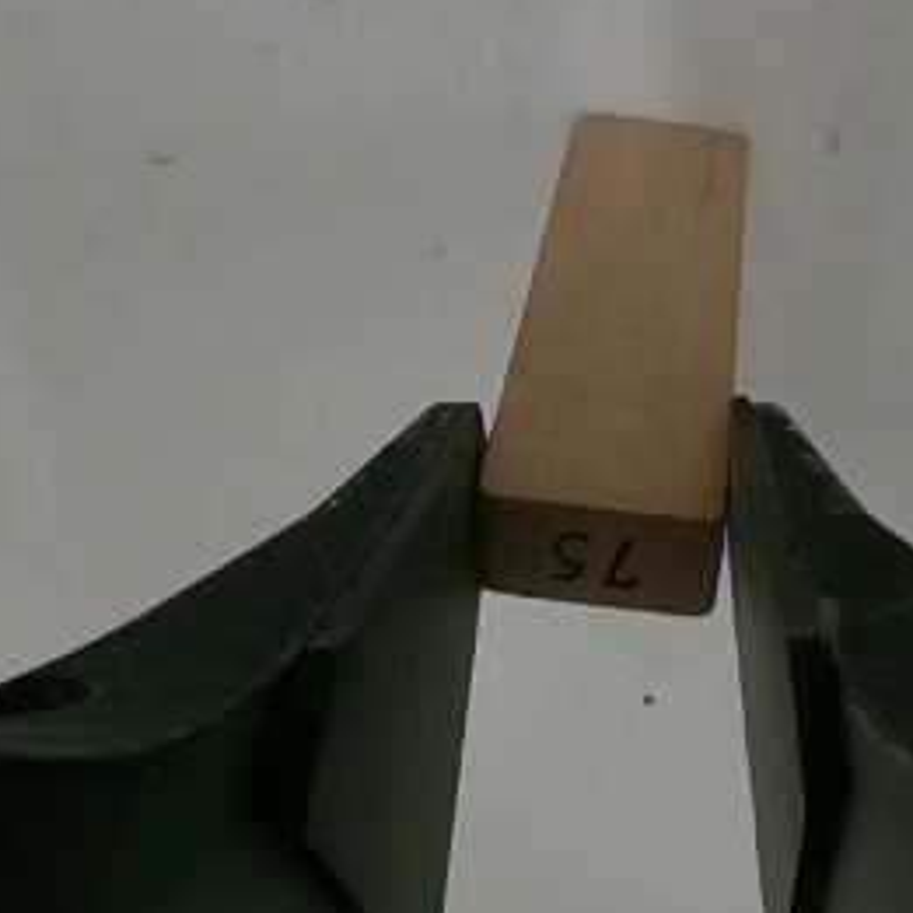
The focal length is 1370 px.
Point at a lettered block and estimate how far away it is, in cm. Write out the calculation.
Pixel: (610, 446)
Edges: (517, 351), (732, 375)
Apparent size = √((732 − 517)² + (375 − 351)²) = 216 px
Physical size ≈ 2.4 cm
Distance from the camera = focal length × physical size / apparent size = 1370 × 2.4 / 216 = 15.2 cm
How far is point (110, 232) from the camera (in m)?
0.221
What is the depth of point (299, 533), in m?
0.104
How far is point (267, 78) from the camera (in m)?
0.199
